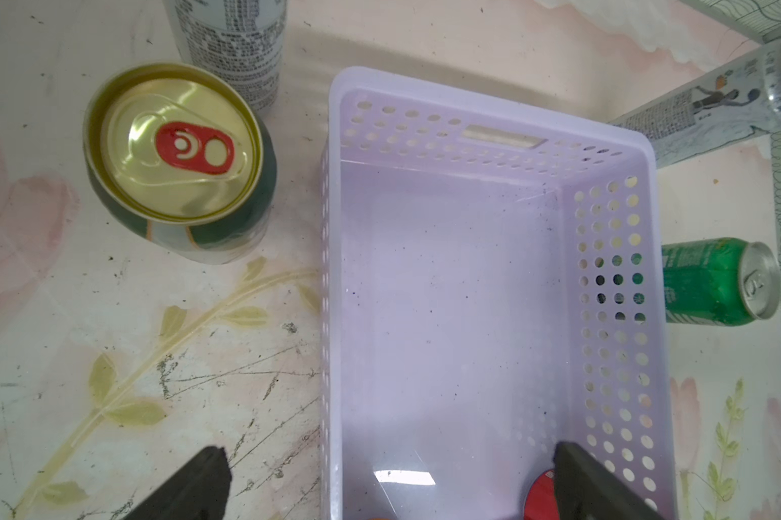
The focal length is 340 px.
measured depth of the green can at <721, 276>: 25.0 cm
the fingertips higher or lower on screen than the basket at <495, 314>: lower
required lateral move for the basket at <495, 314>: right
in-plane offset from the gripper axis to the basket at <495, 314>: right by 9.3 cm, down by 7.8 cm
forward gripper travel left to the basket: 18.9 cm
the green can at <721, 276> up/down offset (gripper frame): down by 2.8 cm
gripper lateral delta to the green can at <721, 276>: right by 24.4 cm
